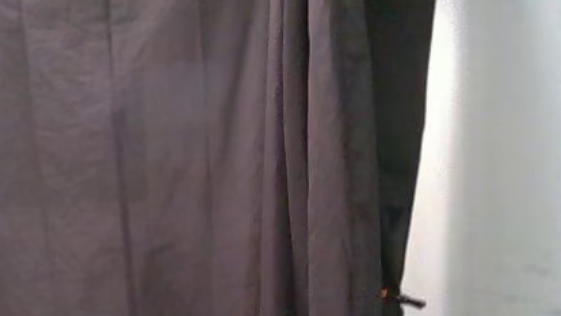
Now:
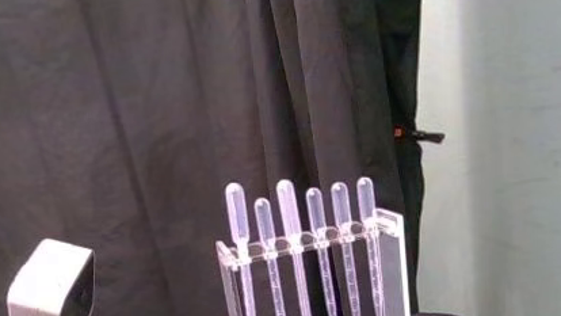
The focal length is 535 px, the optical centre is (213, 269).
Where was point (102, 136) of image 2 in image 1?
[110, 248]
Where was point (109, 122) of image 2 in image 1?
[118, 237]
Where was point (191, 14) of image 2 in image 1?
[213, 157]
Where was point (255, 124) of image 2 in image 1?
[255, 264]
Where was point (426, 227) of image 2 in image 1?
out of view
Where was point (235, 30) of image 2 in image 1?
[250, 180]
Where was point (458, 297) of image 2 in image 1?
out of view
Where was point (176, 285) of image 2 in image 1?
out of view
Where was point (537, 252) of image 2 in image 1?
out of view
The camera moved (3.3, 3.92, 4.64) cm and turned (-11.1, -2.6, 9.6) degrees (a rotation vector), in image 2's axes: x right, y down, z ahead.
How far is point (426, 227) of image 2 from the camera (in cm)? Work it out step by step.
Same point in image 1: out of view, so can't triangulate
Depth: about 138.5 cm
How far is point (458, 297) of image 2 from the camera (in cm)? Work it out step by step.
Same point in image 1: out of view, so can't triangulate
Depth: about 128.4 cm
